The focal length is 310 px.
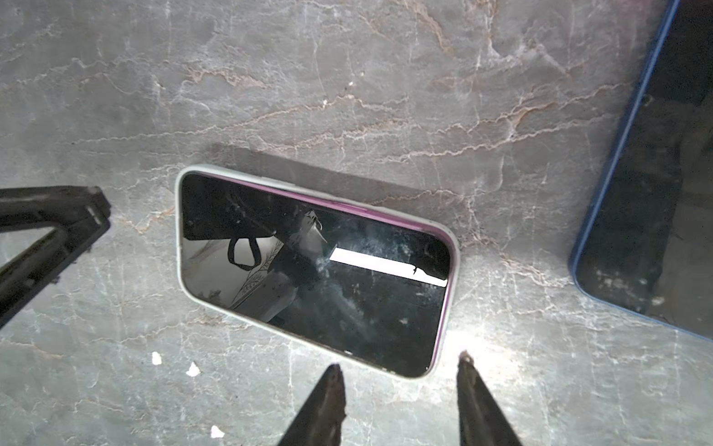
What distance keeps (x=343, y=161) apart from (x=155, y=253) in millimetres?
139

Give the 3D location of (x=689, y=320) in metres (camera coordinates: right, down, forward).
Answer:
(0.129, 0.036, 0.105)

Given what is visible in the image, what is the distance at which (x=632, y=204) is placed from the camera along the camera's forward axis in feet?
0.345

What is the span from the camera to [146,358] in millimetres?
232

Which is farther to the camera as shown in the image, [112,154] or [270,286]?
[112,154]

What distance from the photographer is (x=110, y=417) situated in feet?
0.844

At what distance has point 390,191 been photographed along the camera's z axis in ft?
0.487

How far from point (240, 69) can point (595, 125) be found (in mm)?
170

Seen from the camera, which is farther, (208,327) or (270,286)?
(208,327)

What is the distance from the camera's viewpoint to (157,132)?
0.640 feet

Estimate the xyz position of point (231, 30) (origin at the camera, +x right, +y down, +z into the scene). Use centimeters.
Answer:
(-6.3, -9.3, 16.5)

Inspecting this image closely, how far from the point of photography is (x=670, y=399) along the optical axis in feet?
0.387

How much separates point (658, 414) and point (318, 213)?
172 millimetres

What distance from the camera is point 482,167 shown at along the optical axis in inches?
5.14

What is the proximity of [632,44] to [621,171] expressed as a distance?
0.046 m

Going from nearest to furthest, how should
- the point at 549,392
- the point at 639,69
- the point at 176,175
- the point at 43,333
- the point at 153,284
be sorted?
the point at 639,69
the point at 549,392
the point at 176,175
the point at 153,284
the point at 43,333

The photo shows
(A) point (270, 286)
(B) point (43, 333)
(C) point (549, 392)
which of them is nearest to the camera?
(C) point (549, 392)

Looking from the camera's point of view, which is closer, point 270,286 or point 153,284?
point 270,286

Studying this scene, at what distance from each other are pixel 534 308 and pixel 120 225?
247 mm

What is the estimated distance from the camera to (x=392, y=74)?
13.8 centimetres

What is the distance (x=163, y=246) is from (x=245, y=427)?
0.117 m

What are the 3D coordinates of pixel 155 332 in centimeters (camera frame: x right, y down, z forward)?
(-12.8, 6.6, 22.5)

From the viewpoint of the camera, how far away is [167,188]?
0.200m
